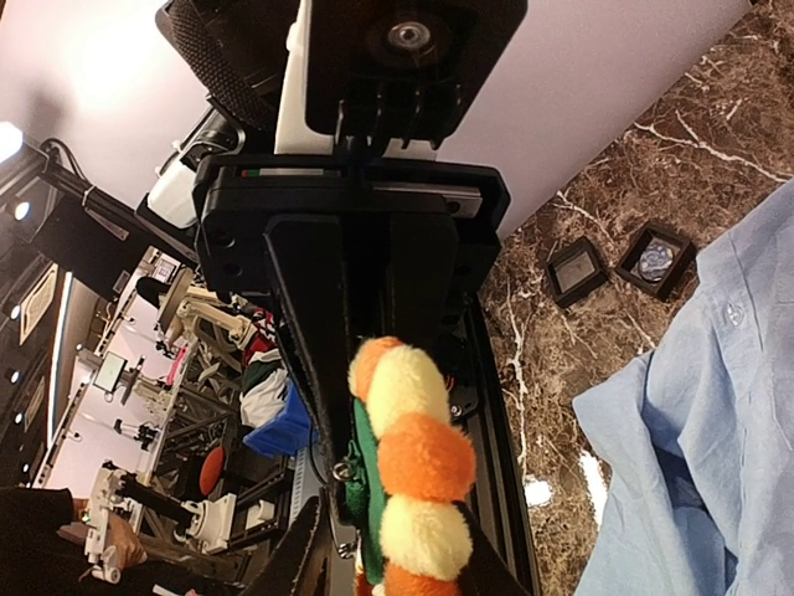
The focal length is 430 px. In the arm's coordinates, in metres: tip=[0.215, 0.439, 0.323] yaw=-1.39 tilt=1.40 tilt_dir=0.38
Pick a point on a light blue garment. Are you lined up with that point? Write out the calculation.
Light blue garment: pixel (690, 425)
Going straight down, the gripper lands at: (387, 514)
Gap right in the picture ≈ 0.054 m
Gap up in the picture ≈ 0.073 m
Picture right, in the arm's axes = (cos(yaw), sin(yaw)) = (cos(-1.39), sin(-1.39)) = (0.180, -0.984)
Picture up, in the arm's axes = (-sin(yaw), cos(yaw)) = (0.984, 0.180)
Move = gap right · picture right + gap up · picture up = 0.054 · (0.180, -0.984) + 0.073 · (0.984, 0.180) = (0.082, -0.040) m
Target = tip + move = (0.215, 0.439) + (0.082, -0.040) = (0.297, 0.399) m
Distance to move = √(0.082² + (-0.040)²) = 0.091 m
Lined up (within 0.02 m)? 0.091 ≥ 0.02, so no
